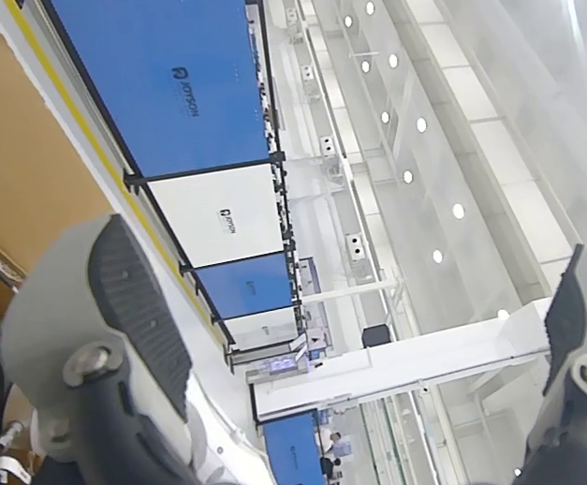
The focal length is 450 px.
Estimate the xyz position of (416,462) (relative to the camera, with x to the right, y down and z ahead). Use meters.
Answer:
(2.125, 3.839, 7.629)

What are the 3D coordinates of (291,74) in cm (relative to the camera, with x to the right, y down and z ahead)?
(-3.1, -335.4, 886.9)

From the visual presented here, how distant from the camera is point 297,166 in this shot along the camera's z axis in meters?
8.604

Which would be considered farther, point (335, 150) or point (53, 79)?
point (335, 150)

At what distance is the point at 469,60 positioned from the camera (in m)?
7.012

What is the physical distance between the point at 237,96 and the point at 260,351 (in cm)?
426.1

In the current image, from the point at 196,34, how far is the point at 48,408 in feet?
8.907

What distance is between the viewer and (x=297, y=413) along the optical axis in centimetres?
718.0

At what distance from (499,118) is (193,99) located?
18.096 feet

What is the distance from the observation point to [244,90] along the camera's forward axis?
9.383 feet

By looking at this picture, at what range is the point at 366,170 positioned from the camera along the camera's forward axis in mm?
8930

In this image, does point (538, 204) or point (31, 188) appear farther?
point (538, 204)

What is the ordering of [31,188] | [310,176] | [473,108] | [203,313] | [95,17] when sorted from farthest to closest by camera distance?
[310,176] > [473,108] > [203,313] > [95,17] > [31,188]

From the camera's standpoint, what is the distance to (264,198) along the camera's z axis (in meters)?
3.815

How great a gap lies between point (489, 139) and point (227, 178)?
4726 mm

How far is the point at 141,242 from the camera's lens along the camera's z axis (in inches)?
140.19

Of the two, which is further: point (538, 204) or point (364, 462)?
point (364, 462)

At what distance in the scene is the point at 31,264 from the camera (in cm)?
52.2

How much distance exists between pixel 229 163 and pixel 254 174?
0.225 meters

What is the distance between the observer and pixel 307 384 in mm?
7053

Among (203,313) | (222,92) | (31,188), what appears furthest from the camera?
(203,313)

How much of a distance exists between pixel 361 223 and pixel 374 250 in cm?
58.9

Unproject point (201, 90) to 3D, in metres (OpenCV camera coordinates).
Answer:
(-0.561, -0.941, 2.811)
